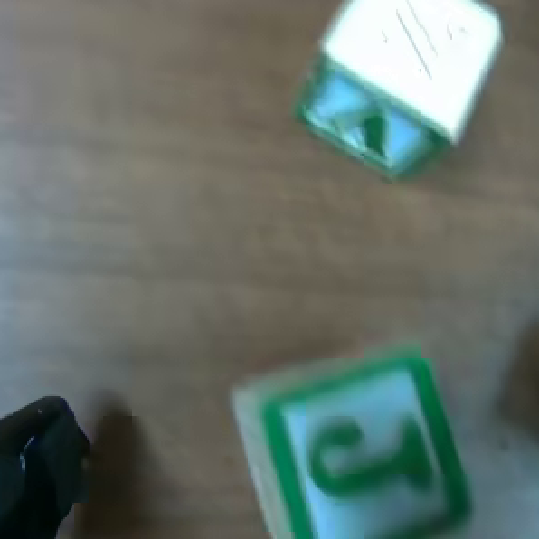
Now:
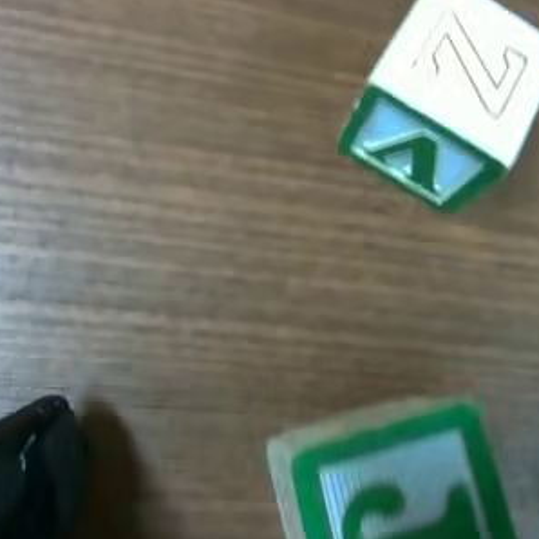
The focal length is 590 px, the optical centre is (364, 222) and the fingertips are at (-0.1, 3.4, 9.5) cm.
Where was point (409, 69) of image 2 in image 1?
[360, 42]
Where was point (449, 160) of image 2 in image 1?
[399, 129]
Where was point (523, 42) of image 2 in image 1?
[465, 16]
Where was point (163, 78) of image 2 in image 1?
[123, 48]
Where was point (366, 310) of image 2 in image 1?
[324, 269]
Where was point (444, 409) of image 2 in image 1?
[396, 359]
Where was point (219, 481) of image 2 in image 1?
[187, 424]
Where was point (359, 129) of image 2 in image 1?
[314, 98]
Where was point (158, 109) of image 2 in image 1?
[118, 79]
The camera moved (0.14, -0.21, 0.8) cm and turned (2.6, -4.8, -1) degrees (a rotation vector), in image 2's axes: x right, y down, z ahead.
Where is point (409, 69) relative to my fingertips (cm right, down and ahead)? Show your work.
In image 1: (360, 42)
Lens distortion: small
With the camera's turn undone = (360, 42) rotated by (-2.6, 4.8, 1) degrees = (412, 71)
Disparity in x = 412 - 409 = 3 px, too small to triangulate
Depth ≈ 10.8 cm
Right of the camera = (x - centre x) · depth / focal length = (409 - 364) · 10.8 / 590 = 0.8 cm
Down from the camera = (y - centre y) · depth / focal length = (69 - 222) · 10.8 / 590 = -2.8 cm
From the fingertips = (right, down, depth) - fingertips = (0.8, -2.8, 10.8) - (-0.1, 3.4, 9.5) = (0.9, -6.2, 1.3) cm
Between the fingers? no
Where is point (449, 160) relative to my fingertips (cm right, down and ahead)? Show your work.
In image 1: (399, 129)
Lens distortion: small
With the camera's turn undone = (399, 129) rotated by (-2.6, 4.8, 1) degrees = (450, 157)
Disparity in y = 157 - 160 = -3 px, too small to triangulate
Depth ≈ 11.4 cm
Right of the camera = (x - centre x) · depth / focal length = (449 - 364) · 11.4 / 590 = 1.6 cm
Down from the camera = (y - centre y) · depth / focal length = (160 - 222) · 11.4 / 590 = -1.2 cm
From the fingertips = (right, down, depth) - fingertips = (1.6, -1.2, 11.4) - (-0.1, 3.4, 9.5) = (1.7, -4.6, 1.9) cm
Between the fingers? no
